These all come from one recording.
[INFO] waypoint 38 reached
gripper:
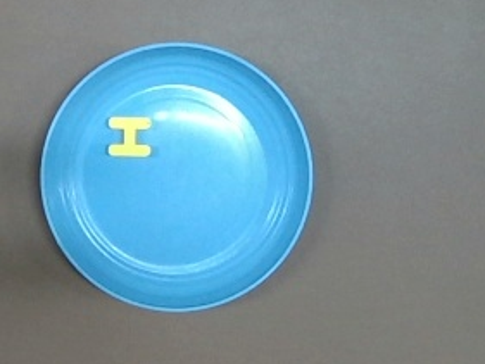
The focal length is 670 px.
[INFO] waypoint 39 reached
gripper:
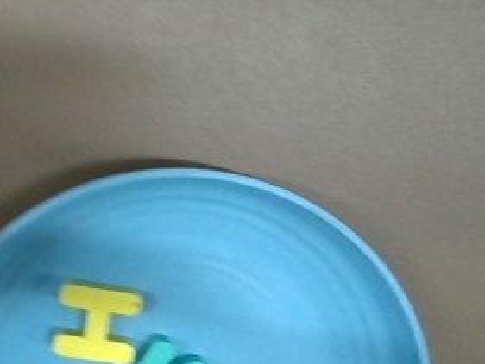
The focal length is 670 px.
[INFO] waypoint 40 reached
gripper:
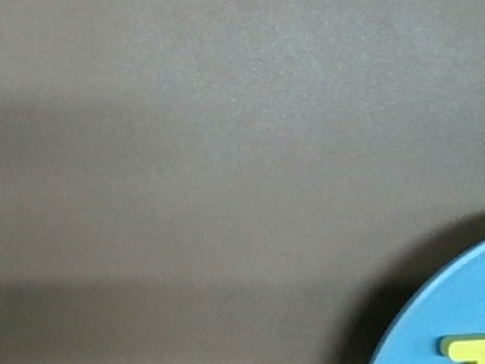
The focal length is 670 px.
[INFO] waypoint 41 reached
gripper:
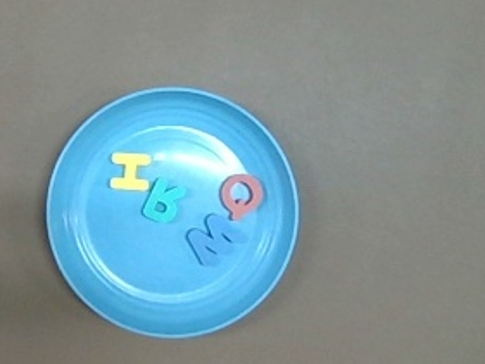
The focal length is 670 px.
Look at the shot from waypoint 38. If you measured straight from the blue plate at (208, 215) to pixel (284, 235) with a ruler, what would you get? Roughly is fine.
0.06 m
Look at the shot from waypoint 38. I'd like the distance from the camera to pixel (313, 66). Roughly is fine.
0.51 m
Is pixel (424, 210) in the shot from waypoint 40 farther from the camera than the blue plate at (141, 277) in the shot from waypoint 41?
no
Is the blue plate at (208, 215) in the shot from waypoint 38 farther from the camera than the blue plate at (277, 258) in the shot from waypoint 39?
yes
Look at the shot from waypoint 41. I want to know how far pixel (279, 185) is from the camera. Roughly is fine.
0.54 m
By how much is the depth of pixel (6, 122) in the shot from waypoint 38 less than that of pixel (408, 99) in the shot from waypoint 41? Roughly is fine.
0.08 m
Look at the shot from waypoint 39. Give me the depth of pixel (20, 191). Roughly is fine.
0.25 m
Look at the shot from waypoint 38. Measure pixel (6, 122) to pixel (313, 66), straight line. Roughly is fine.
0.24 m
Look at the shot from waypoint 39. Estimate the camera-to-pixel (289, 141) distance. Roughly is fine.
0.27 m
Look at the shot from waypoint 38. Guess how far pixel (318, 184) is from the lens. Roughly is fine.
0.52 m
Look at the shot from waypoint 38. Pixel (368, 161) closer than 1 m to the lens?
yes
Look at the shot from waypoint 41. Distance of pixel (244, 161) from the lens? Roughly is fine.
0.55 m
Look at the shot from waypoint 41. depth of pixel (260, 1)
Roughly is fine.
0.55 m
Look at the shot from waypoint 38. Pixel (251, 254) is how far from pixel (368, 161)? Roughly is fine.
0.11 m
